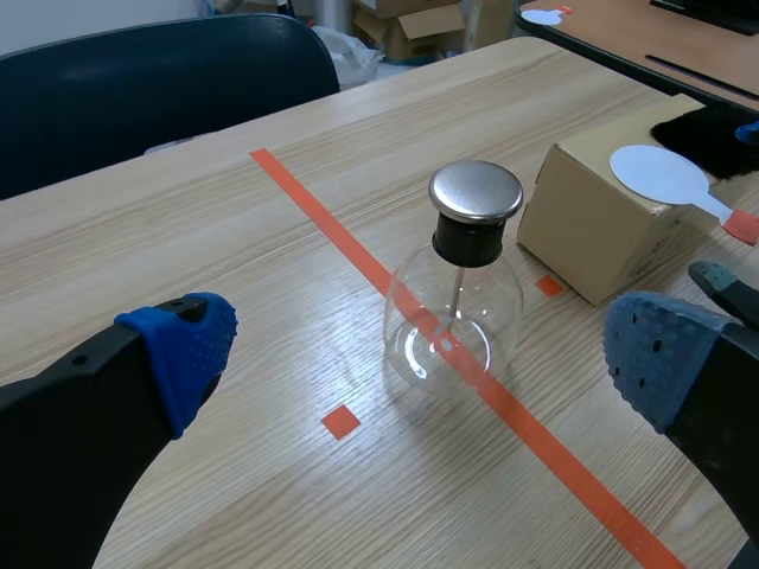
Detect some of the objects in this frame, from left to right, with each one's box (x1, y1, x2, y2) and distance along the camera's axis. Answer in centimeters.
1. black chair: [0, 14, 339, 199], 50.0 cm
2. orange tape strip: [250, 149, 684, 569], 27.9 cm
3. clear plastic bag: [313, 26, 383, 90], 202.3 cm
4. orange tape square: [321, 405, 361, 440], 31.8 cm
5. cardboard box: [353, 5, 465, 62], 201.9 cm
6. clear glass bottle: [383, 160, 523, 396], 26.9 cm
7. cardboard box: [517, 95, 757, 305], 35.7 cm
8. white paddle: [521, 6, 573, 26], 78.8 cm
9. orange tape square: [535, 275, 563, 298], 40.5 cm
10. white paddle: [610, 145, 759, 245], 33.7 cm
11. black fluffy brush: [651, 103, 759, 180], 36.5 cm

